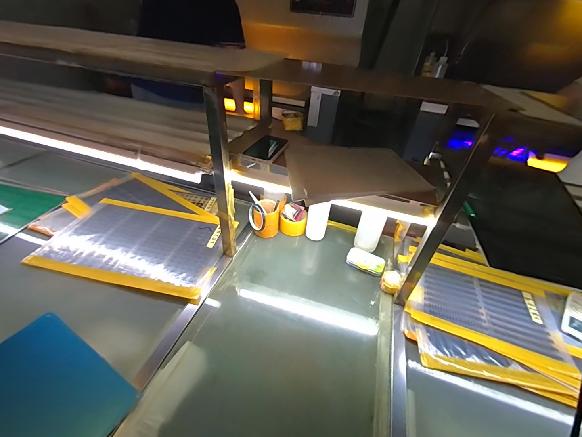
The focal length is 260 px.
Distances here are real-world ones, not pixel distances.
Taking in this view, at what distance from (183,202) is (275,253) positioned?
409 mm

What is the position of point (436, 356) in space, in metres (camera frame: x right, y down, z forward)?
(0.345, 0.327, 0.622)

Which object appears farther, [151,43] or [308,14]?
[308,14]

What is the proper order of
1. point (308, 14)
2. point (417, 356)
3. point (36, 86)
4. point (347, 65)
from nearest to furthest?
point (417, 356) → point (36, 86) → point (308, 14) → point (347, 65)

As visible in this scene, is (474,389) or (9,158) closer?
(474,389)

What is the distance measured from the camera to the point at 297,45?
1856 millimetres

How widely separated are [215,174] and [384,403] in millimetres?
618

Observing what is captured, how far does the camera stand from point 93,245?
75.8 centimetres

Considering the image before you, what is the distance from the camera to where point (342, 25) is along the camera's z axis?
185.7cm

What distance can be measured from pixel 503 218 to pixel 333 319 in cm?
78.3

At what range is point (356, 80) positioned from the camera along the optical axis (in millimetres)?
2131

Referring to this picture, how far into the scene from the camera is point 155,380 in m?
0.526

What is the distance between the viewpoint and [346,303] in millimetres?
729

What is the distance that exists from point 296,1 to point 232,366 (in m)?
2.232

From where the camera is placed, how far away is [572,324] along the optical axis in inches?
27.58

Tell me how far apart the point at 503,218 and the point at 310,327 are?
2.827 feet

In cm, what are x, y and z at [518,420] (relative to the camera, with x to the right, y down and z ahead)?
(49.8, 44.3, 57.4)

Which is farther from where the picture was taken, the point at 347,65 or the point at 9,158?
the point at 347,65

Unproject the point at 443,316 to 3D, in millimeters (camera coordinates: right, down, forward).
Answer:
(410, 263, 702)

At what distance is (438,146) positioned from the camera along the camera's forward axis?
788mm

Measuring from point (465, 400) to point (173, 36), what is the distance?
5.905 ft

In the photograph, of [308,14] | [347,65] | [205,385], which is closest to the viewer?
[205,385]

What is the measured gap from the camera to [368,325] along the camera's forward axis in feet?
2.216
